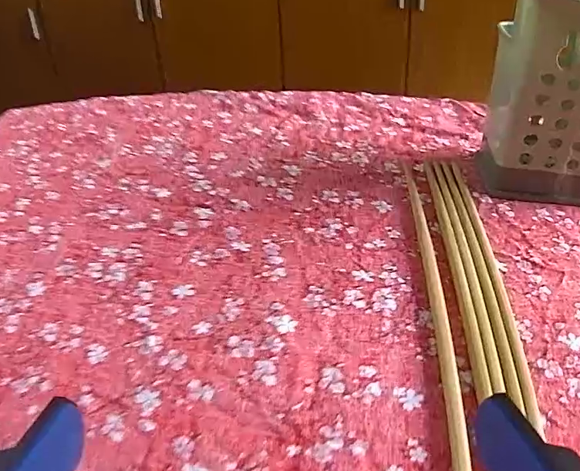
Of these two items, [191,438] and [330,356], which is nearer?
[191,438]

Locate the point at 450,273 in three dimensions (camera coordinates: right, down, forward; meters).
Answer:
(0.086, 0.019, 0.243)

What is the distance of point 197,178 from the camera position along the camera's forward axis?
0.317 m

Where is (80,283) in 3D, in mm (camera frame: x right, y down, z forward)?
(-117, 25, 246)

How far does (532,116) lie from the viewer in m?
0.258

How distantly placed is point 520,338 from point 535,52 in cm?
15.5

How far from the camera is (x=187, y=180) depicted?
1.036 ft

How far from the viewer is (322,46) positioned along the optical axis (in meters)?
1.328

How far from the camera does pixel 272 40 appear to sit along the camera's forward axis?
4.330 ft

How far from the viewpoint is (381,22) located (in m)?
1.264

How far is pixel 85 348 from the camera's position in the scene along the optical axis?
212 millimetres

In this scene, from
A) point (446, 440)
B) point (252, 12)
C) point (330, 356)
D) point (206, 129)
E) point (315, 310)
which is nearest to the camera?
point (446, 440)

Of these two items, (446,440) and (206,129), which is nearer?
(446,440)

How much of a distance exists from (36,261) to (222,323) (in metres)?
0.130

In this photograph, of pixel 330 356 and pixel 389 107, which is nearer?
pixel 330 356

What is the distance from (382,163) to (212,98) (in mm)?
176

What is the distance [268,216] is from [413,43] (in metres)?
1.224

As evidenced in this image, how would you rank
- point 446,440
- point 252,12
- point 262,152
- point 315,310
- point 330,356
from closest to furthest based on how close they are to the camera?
1. point 446,440
2. point 330,356
3. point 315,310
4. point 262,152
5. point 252,12

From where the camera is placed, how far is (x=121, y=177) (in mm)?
325

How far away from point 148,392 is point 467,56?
140.9 cm

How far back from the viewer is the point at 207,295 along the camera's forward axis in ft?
0.775

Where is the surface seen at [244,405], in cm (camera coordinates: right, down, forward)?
(-1.9, 7.1, 18.8)

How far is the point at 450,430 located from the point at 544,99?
19.6cm
